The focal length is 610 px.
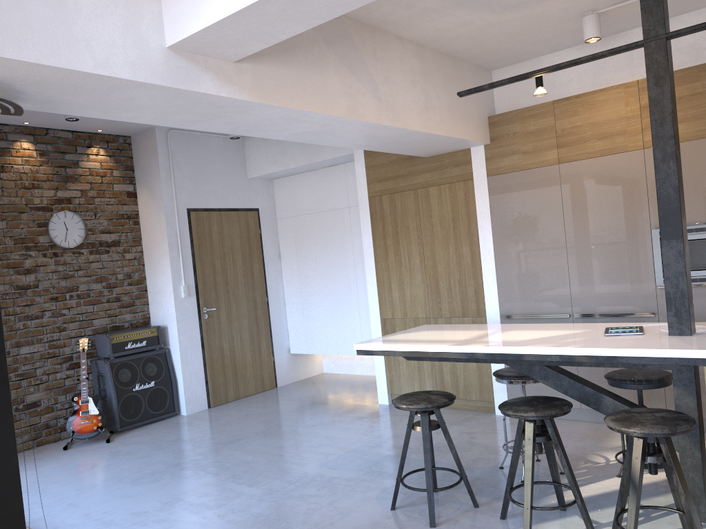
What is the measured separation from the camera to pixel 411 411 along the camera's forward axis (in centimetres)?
339

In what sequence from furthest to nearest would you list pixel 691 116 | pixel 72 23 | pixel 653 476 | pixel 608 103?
pixel 608 103
pixel 691 116
pixel 653 476
pixel 72 23

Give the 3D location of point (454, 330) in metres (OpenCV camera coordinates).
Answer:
(0.65, 0.37, 3.91)

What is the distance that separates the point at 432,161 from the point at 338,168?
5.35ft

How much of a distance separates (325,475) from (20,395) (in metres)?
3.12

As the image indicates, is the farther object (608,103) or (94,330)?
(94,330)

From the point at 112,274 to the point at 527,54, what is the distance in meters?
4.41

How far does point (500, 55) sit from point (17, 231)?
4447 mm

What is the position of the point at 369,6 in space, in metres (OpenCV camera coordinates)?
(0.09, -1.54, 3.52)

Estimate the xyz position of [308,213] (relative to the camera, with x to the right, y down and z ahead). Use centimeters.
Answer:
(-51, -70, 705)

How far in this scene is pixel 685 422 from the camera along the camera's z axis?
251cm

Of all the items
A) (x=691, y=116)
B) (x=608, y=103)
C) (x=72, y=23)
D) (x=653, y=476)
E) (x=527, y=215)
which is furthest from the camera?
(x=527, y=215)

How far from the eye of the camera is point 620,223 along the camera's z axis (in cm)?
440

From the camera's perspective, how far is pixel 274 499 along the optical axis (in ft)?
12.4

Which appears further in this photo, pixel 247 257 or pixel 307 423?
pixel 247 257

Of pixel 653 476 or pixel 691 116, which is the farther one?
pixel 691 116

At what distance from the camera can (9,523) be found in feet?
8.24

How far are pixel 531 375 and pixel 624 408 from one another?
0.50 meters

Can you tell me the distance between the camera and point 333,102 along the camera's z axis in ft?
11.4

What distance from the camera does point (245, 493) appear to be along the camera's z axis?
3924 mm

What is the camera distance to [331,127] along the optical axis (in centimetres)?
376

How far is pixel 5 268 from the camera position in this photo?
17.9 ft

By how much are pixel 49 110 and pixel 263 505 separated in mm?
2480
